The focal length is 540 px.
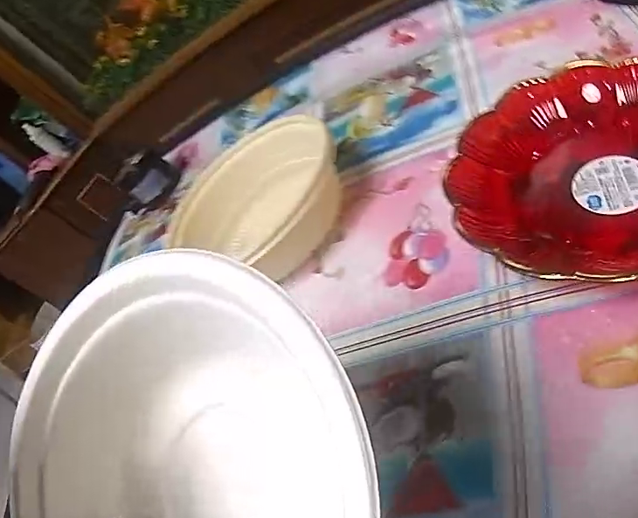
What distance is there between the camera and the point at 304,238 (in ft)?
1.070

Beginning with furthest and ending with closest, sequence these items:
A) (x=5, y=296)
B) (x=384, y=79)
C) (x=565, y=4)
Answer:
(x=5, y=296)
(x=384, y=79)
(x=565, y=4)

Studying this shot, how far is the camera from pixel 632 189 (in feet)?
0.761

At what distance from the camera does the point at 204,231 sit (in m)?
0.408

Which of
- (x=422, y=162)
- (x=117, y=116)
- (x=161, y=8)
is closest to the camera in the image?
(x=422, y=162)

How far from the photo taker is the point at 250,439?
154 mm

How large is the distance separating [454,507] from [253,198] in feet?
0.977

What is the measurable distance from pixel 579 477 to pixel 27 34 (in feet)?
5.332

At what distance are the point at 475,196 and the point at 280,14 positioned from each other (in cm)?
107.5

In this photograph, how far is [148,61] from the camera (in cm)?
130.8

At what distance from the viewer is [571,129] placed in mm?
270

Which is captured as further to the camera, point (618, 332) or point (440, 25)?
point (440, 25)

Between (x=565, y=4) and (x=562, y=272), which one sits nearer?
(x=562, y=272)

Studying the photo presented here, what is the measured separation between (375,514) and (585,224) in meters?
0.196

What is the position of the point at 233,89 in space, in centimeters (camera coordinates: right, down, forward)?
(-21.5, -44.6, 133.4)

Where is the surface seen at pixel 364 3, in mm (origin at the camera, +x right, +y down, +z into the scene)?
(94, -597, 1139)

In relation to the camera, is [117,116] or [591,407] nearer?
[591,407]

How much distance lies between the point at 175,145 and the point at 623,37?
540mm

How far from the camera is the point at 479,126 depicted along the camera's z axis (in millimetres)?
286

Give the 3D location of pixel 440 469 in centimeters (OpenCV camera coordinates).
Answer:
(5.0, 8.5, 20.4)

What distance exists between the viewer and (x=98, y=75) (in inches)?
54.18

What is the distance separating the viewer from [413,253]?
11.58 inches

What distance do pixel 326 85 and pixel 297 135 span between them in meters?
0.157
